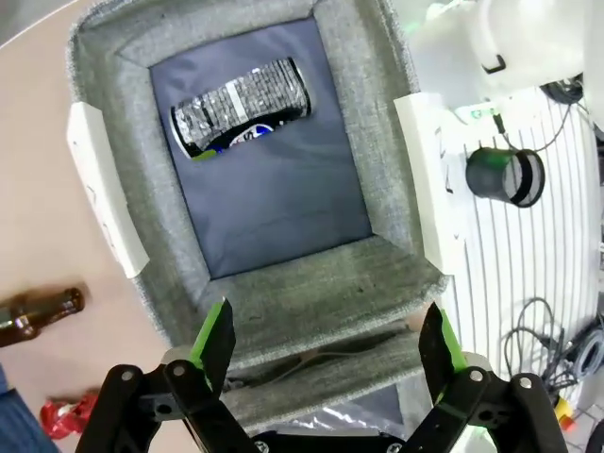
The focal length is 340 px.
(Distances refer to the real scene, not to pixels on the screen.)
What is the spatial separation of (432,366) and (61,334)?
13.02 inches

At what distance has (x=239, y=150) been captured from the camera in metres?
0.303

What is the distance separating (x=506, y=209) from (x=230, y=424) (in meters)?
0.485

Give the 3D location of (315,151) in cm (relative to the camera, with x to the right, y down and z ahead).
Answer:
(2.0, -7.7, 31.4)

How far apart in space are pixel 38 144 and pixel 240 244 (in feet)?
0.739

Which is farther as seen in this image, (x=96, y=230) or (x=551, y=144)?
(x=551, y=144)

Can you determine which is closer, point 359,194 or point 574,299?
point 359,194

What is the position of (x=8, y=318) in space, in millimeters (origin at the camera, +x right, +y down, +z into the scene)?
(-279, 82, 242)

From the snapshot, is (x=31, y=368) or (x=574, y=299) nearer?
(x=31, y=368)

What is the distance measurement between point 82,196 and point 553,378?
811 millimetres

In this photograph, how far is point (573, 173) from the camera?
1.479ft

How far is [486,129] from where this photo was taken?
1.276ft

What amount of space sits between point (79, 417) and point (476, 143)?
0.566m

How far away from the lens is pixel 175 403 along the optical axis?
0.092 m

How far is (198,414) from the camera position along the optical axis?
0.260 feet

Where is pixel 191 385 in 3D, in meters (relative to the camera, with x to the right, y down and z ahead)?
(-0.030, 0.044, 0.091)

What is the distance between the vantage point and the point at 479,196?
38.7cm

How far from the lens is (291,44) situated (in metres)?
0.281

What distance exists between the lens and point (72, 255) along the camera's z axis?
0.904 ft

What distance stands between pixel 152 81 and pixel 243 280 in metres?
0.197

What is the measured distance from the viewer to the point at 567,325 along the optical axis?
494 mm
